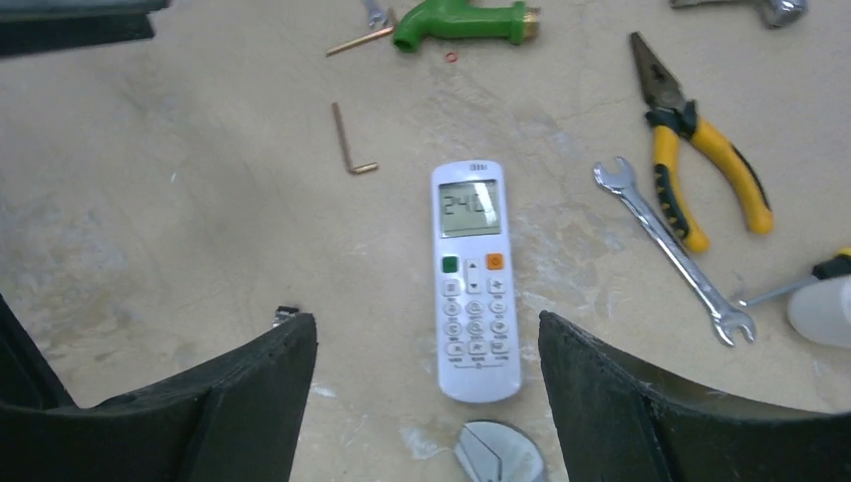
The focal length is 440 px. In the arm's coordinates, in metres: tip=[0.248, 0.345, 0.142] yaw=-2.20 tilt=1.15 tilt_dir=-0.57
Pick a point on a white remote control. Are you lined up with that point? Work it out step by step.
White remote control: pixel (480, 377)
Going straight down, the gripper lands at: (452, 352)
Gap right in the picture ≈ 0.014 m
Gap up in the picture ≈ -0.013 m
Picture right, in the arm's axes = (cos(yaw), sin(yaw)) = (cos(-2.20), sin(-2.20)) = (-0.589, -0.808)
Picture up, in the arm's axes = (-sin(yaw), cos(yaw)) = (0.808, -0.589)
Move = gap right × picture right + gap up × picture up = 0.014 × (-0.589, -0.808) + (-0.013) × (0.808, -0.589) = (-0.019, -0.004) m
New position = tip + move = (0.248, 0.345) + (-0.019, -0.004) = (0.229, 0.341) m
Length of the move = √((-0.019)² + (-0.004)²) = 0.019 m
Lined up (within 0.02 m)? 0.019 < 0.02, so yes
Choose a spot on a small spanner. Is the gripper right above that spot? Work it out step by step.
Small spanner: pixel (731, 320)
Going straight down, the gripper lands at: (452, 352)
Gap right in the picture ≈ 0.159 m
Gap up in the picture ≈ 0.017 m
Picture right, in the arm's axes = (cos(yaw), sin(yaw)) = (cos(-2.20), sin(-2.20)) = (-0.589, -0.808)
Picture up, in the arm's axes = (-sin(yaw), cos(yaw)) = (0.808, -0.589)
Move = gap right × picture right + gap up × picture up = 0.159 × (-0.589, -0.808) + 0.017 × (0.808, -0.589) = (-0.080, -0.138) m
New position = tip + move = (0.248, 0.345) + (-0.080, -0.138) = (0.168, 0.207) m
Length of the move = √((-0.080)² + (-0.138)²) = 0.160 m
Lined up (within 0.02 m)? 0.160 ≥ 0.02, so no
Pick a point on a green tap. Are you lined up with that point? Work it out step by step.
Green tap: pixel (465, 22)
Going straight down, the gripper lands at: (452, 352)
Gap right in the picture ≈ 0.012 m
Gap up in the picture ≈ 0.229 m
Picture right, in the arm's axes = (cos(yaw), sin(yaw)) = (cos(-2.20), sin(-2.20)) = (-0.589, -0.808)
Picture up, in the arm's axes = (-sin(yaw), cos(yaw)) = (0.808, -0.589)
Move = gap right × picture right + gap up × picture up = 0.012 × (-0.589, -0.808) + 0.229 × (0.808, -0.589) = (0.178, -0.145) m
New position = tip + move = (0.248, 0.345) + (0.178, -0.145) = (0.426, 0.200) m
Length of the move = √(0.178² + (-0.145)²) = 0.230 m
Lined up (within 0.02 m)? 0.230 ≥ 0.02, so no
